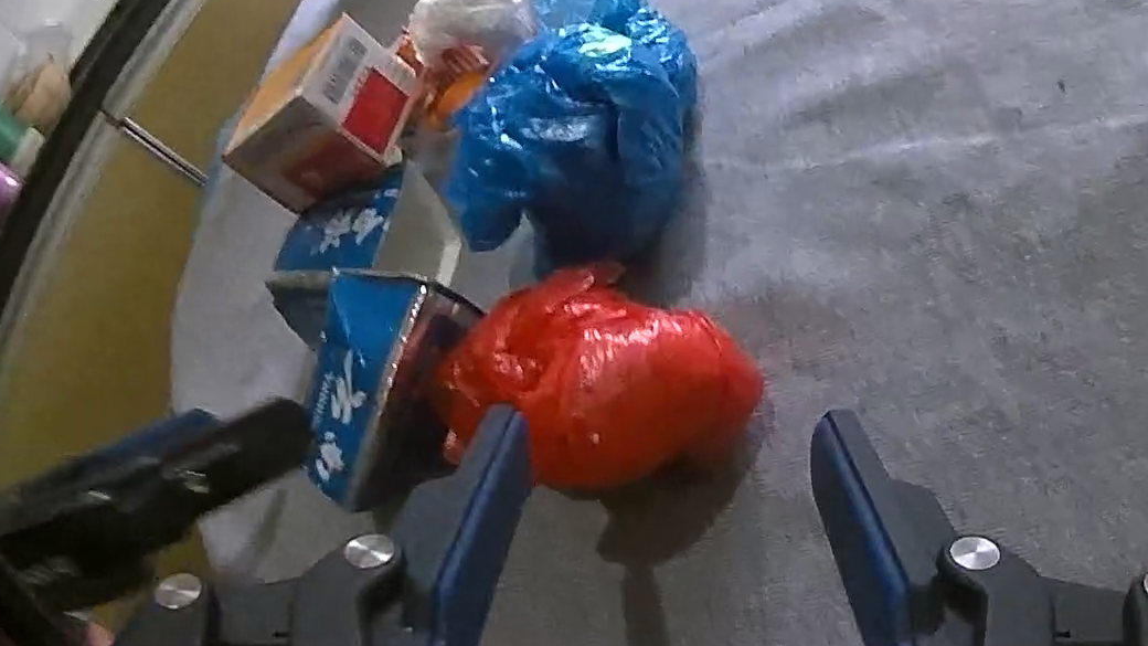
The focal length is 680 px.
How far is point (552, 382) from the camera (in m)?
0.143
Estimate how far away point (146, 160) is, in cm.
55.5
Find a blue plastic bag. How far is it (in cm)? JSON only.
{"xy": [571, 138], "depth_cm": 17.5}
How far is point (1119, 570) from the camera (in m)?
0.105
